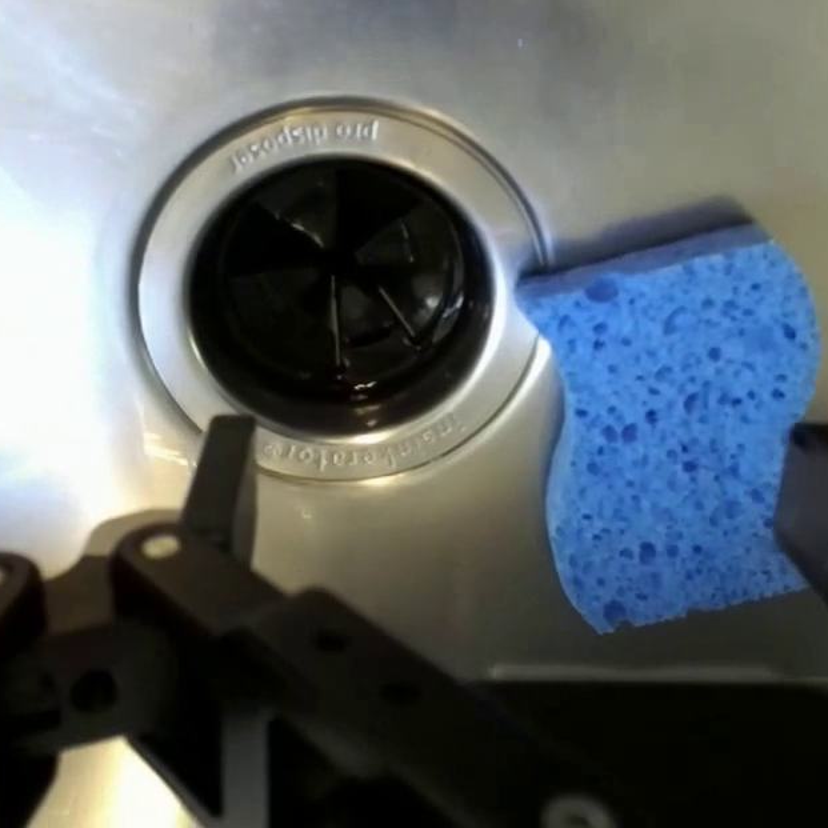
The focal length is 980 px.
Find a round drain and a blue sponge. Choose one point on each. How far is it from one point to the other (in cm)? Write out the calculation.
Round drain: pixel (340, 299), depth ≈ 31.2 cm
Blue sponge: pixel (678, 326), depth ≈ 26.6 cm
Gap across the image ≈ 9.2 cm
Depth gap = 31.2 - 26.6 = 4.6 cm
Total distance = √(gap across the image² + depth gap²) = √(9.2² + 4.6²) = 10.3 cm
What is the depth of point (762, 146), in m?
0.256
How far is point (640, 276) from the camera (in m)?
0.259
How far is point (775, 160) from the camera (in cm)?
25.8
